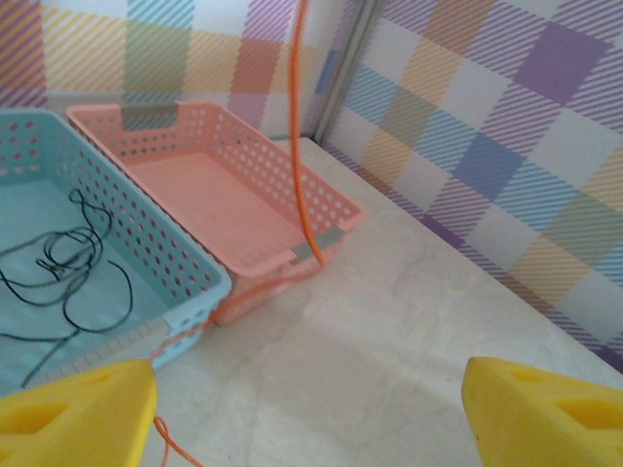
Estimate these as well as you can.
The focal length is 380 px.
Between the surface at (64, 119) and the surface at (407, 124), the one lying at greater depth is the surface at (407, 124).
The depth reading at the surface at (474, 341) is 0.466 metres.
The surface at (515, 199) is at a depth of 0.626 metres.
